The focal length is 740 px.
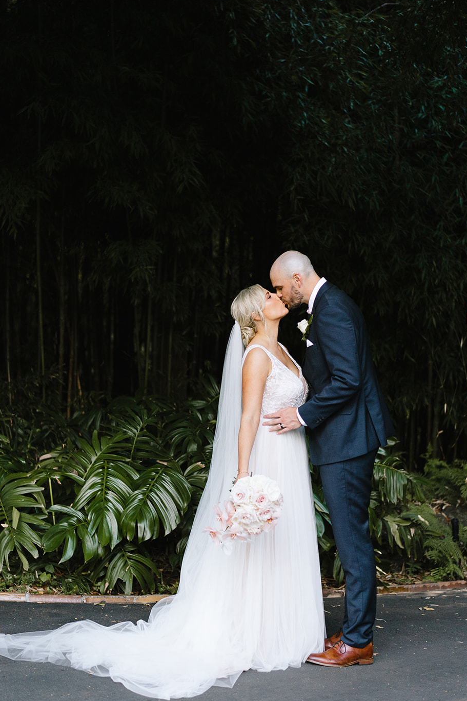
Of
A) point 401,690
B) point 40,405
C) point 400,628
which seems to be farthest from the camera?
point 40,405

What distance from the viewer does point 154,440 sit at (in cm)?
378

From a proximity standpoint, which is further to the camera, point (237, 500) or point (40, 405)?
point (40, 405)

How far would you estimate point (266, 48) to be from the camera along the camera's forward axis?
13.8ft

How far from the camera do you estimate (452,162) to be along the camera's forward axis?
14.3 feet

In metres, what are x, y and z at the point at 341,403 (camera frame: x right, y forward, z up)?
(0.36, 2.50, -0.18)

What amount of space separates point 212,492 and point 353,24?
10.1ft

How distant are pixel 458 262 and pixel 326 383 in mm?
2082

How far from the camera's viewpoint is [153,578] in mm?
3364

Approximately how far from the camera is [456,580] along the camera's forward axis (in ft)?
12.6

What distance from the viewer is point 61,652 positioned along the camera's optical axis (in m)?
2.52

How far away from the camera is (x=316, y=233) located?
421 centimetres

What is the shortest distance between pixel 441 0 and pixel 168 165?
5.11 feet

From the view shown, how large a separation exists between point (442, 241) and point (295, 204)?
34.0 inches

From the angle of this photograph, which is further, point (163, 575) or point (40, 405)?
point (40, 405)

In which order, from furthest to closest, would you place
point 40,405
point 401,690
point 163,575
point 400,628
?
1. point 40,405
2. point 163,575
3. point 400,628
4. point 401,690

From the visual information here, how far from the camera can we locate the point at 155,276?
4.43m

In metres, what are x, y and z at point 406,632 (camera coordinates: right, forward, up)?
(0.68, 2.94, -1.11)

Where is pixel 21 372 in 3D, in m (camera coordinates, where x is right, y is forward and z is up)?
(-1.42, 4.95, -0.14)

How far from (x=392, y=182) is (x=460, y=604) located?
2.31 metres

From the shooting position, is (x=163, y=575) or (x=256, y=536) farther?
(x=163, y=575)

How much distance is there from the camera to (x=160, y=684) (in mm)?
2312

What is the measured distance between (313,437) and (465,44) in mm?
2370
